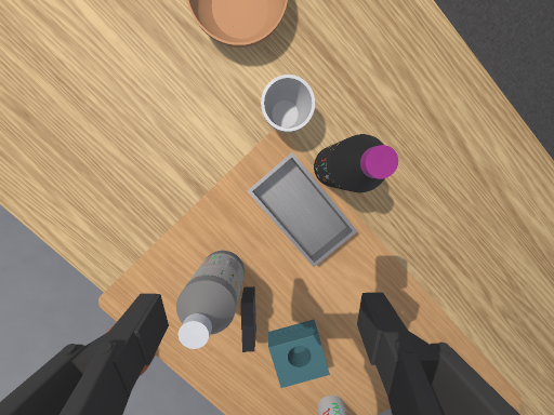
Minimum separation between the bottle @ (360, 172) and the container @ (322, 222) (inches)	0.3
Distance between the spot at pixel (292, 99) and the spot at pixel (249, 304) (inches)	11.9
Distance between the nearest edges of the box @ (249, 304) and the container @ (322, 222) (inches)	3.9
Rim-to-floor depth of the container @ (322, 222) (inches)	1.1
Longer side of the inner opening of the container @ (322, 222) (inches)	5.5
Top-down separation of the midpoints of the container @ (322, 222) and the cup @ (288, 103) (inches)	5.7
